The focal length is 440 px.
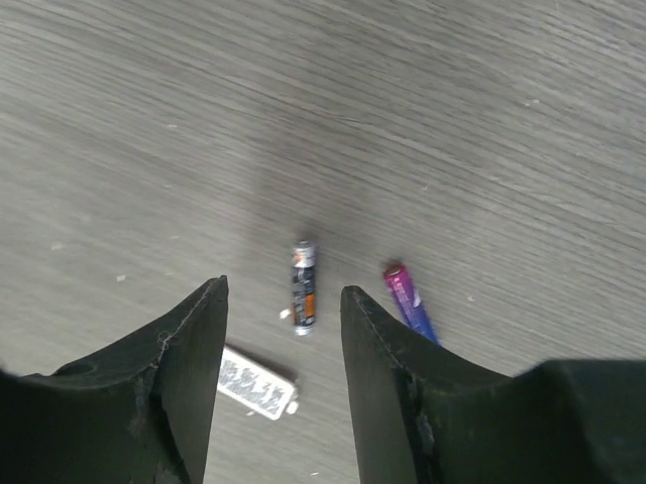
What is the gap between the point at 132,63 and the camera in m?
0.171

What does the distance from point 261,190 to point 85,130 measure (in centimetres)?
8.1

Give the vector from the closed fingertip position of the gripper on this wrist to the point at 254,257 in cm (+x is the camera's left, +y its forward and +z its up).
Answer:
(1.7, 4.7, 1.0)

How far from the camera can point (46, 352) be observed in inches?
8.75

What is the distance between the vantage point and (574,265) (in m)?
0.187

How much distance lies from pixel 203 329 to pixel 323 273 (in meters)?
0.092

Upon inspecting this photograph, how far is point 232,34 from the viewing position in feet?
0.544

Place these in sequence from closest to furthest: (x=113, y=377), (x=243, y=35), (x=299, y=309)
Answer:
1. (x=113, y=377)
2. (x=243, y=35)
3. (x=299, y=309)

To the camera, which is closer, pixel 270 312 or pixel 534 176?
pixel 534 176

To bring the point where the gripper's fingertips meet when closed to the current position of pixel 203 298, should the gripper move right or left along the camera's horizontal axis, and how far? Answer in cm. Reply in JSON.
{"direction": "left", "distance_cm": 2.0}

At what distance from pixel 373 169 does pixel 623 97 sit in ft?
0.302

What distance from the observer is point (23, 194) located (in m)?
0.193

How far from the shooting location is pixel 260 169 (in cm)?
18.2

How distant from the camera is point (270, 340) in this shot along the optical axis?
8.24 inches

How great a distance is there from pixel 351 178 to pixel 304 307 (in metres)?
0.059

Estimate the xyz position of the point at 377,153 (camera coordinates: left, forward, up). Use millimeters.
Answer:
(-21, 177, 35)

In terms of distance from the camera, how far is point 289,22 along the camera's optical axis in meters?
0.163

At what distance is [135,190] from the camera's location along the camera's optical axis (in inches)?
7.45

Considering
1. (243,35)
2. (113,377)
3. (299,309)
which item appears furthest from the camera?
(299,309)

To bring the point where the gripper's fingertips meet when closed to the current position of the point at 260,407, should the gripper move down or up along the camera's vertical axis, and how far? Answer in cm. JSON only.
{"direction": "down", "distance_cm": 6.6}

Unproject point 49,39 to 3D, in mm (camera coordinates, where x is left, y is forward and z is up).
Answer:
(112, 171, 83)

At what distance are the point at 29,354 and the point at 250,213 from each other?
151 mm

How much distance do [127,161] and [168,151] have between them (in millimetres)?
20

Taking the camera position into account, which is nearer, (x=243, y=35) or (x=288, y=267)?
(x=243, y=35)

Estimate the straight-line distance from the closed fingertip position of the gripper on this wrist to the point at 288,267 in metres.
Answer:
0.048

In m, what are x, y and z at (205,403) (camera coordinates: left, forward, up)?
(0.032, 0.114, -0.043)

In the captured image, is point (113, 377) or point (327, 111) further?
point (327, 111)
